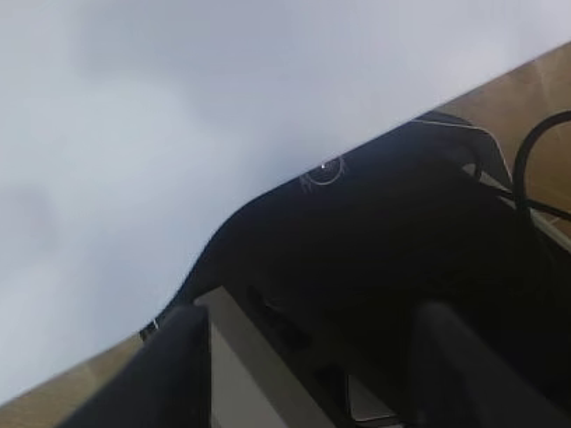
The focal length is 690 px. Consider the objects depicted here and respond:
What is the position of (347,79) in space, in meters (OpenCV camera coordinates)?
(0.022, -0.049, 0.246)

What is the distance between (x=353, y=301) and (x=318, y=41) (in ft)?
1.241

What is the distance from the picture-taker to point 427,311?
11.1 cm

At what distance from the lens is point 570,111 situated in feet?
3.389

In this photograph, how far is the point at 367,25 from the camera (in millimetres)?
247

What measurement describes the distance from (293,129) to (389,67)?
0.043m

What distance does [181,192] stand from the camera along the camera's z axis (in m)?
0.234

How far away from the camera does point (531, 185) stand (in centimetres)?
102.4

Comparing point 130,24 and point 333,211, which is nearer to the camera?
point 130,24

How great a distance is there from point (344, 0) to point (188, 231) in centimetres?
9.9

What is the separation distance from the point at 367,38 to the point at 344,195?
1.644ft

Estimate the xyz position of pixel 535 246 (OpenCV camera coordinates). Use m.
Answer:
(0.200, 0.026, 0.553)

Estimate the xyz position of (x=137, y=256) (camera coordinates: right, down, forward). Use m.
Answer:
(-0.049, 0.014, 0.232)

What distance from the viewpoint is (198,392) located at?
10.7cm

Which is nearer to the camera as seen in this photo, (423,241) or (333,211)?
(423,241)

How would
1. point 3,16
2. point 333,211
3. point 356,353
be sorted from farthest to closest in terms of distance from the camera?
point 333,211
point 356,353
point 3,16

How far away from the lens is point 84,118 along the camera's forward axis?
22.6 cm

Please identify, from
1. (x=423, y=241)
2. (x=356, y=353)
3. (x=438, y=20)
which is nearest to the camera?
(x=438, y=20)

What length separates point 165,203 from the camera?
23.3cm

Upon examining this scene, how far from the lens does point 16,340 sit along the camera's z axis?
22.5 cm

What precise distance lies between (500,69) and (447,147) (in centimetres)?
55.6

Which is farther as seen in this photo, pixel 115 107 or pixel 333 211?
pixel 333 211

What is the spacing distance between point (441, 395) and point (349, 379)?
0.477 metres
